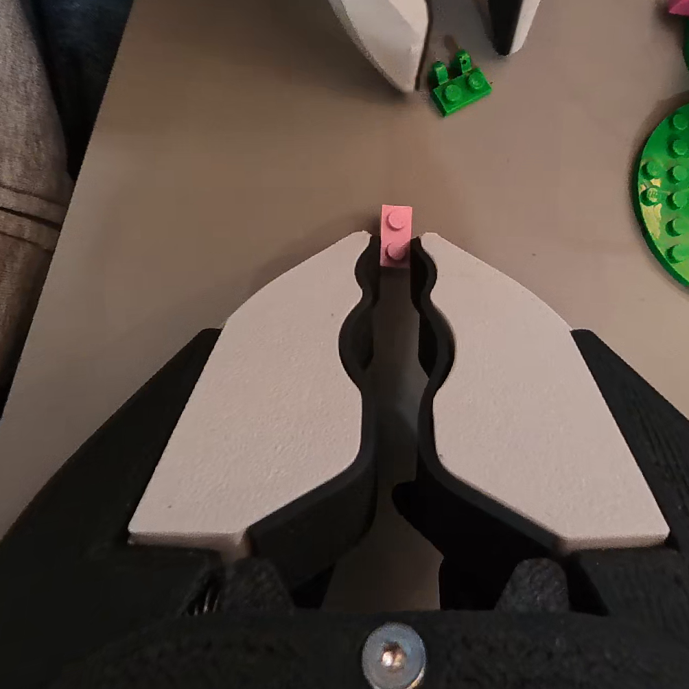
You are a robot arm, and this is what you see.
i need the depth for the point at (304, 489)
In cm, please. 7.3
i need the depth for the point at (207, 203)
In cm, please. 14.5
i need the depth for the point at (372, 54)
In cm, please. 13.1
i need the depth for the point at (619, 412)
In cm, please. 7.8
